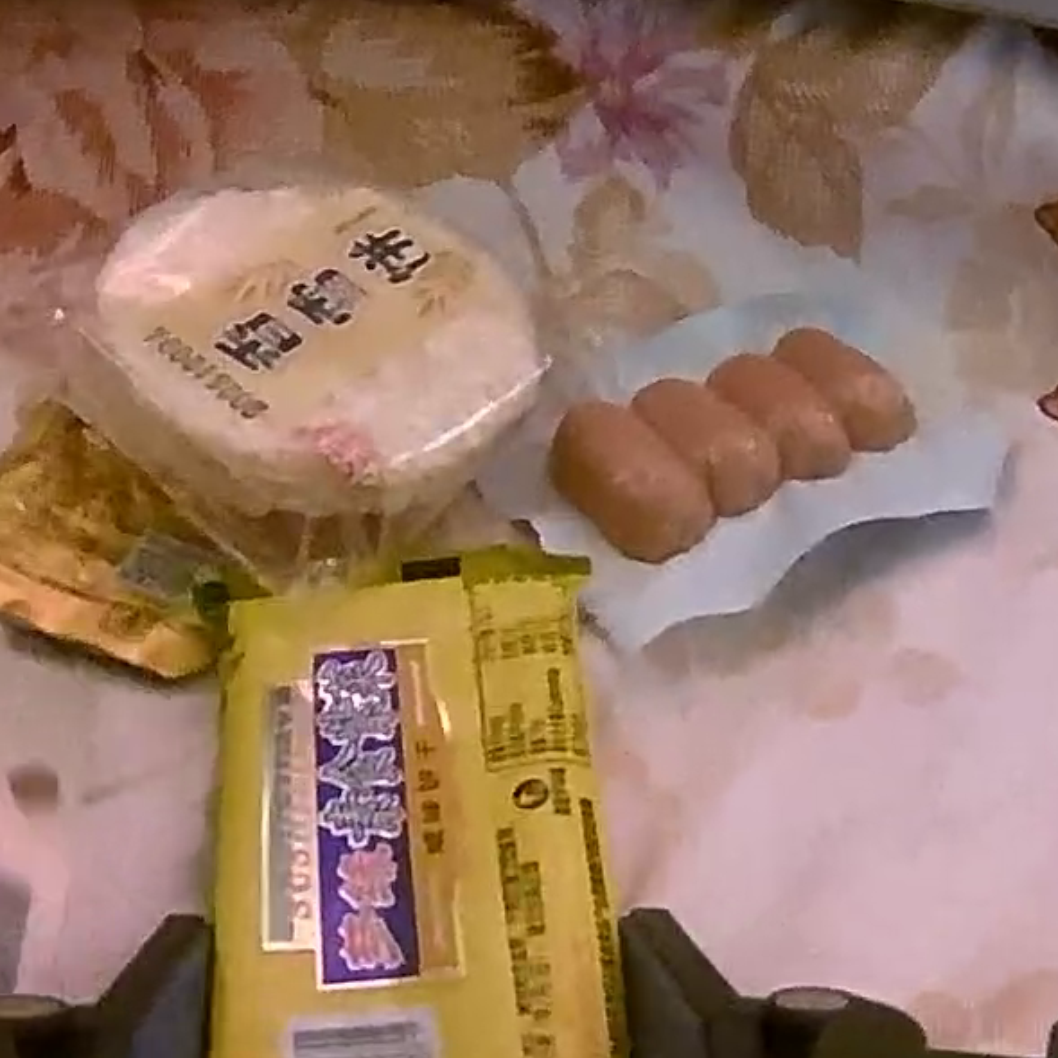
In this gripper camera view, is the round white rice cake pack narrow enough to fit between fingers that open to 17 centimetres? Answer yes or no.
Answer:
yes
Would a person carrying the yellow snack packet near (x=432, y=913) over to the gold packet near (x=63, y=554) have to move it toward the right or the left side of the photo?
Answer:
left
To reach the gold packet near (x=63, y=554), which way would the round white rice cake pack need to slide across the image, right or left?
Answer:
left
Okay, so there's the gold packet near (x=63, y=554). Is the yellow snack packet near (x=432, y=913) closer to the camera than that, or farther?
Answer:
closer
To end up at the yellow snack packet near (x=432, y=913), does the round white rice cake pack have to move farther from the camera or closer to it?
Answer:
closer
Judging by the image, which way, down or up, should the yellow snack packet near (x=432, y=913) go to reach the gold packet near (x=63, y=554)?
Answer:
up
